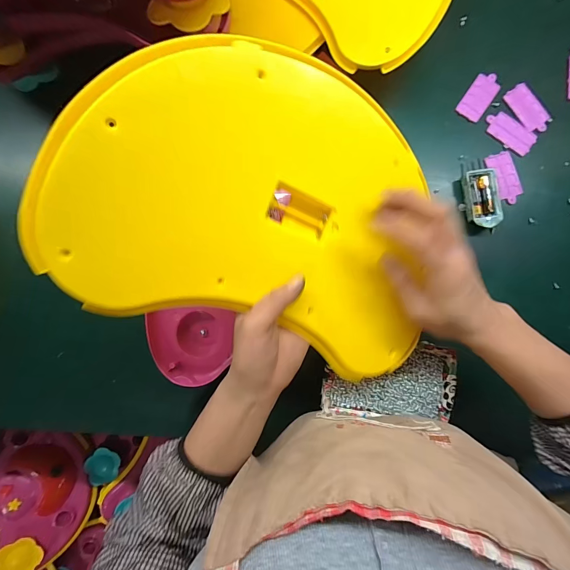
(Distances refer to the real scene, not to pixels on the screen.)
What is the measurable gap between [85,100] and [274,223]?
15.1 centimetres

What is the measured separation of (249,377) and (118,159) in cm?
19.2

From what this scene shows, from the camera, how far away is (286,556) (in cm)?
17.8

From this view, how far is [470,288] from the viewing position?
259 millimetres

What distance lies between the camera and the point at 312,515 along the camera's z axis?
0.599 feet

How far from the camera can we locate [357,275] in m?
0.286

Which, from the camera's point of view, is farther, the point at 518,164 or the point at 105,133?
the point at 518,164

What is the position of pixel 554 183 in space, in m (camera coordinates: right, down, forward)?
(0.364, -0.137, 0.411)

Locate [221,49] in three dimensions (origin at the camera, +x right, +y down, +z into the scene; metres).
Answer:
(-0.044, -0.163, 0.211)

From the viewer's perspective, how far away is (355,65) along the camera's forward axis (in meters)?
0.366

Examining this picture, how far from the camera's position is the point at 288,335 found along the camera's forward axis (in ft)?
0.940

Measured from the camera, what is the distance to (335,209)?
10.69 inches

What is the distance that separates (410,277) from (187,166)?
20.6cm

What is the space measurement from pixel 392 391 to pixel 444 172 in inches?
11.72

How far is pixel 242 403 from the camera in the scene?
10.80 inches

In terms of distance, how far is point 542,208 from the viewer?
16.00 inches

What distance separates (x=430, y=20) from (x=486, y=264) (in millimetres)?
299

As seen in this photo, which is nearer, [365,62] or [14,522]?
[365,62]

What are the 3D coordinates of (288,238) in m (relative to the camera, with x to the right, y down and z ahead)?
(0.004, -0.041, 0.271)

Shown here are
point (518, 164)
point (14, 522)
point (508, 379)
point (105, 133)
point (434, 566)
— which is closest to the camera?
point (434, 566)

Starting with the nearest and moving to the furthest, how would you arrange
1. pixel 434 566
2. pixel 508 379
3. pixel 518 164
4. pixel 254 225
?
pixel 434 566 → pixel 254 225 → pixel 508 379 → pixel 518 164

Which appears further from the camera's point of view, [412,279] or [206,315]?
[206,315]

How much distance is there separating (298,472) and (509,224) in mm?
407
